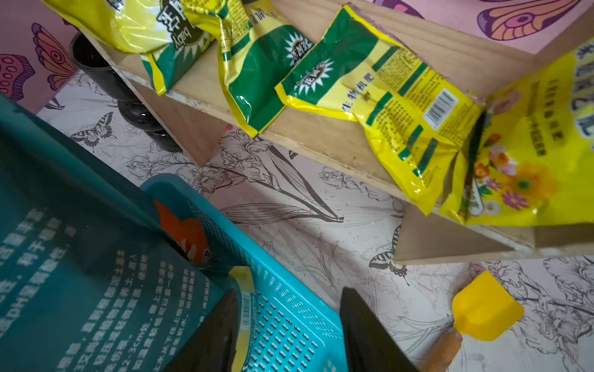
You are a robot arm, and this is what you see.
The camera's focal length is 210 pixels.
From where this photo was taken, how far away is the spot at (112, 297), in cm? Answer: Measured from the camera, the spot at (112, 297) is 11.8 cm away.
depth of the spot at (240, 333)
Report lengths in cm. Answer: In camera coordinates, the spot at (240, 333) has a depth of 22.8 cm.
From the spot at (240, 333), how far is the spot at (368, 252), in cm? Answer: In the real scene, the spot at (240, 333) and the spot at (368, 252) are separated by 22.6 cm, point to point.
Between the spot at (264, 278) and the spot at (417, 85), which is further from where the shot was taken? Answer: Of the spot at (417, 85) and the spot at (264, 278), the more remote from the camera is the spot at (264, 278).
Work out how far the spot at (368, 252) is from the camera's viewpoint. Report lengths in cm. Answer: The distance from the camera to the spot at (368, 252) comes out to 35.1 cm.
I need to know if the spot at (240, 273) is closer than 10 cm to the camera. Answer: Nope
Tell me the distance between the spot at (198, 350) and the spot at (417, 85). Report lengths in cm. Answer: Straight-line distance, the spot at (198, 350) to the spot at (417, 85): 21.4 cm.
what depth is the spot at (198, 350) at
Report lengths in cm. Answer: Relative to the camera, the spot at (198, 350) sits at a depth of 6.3 cm.
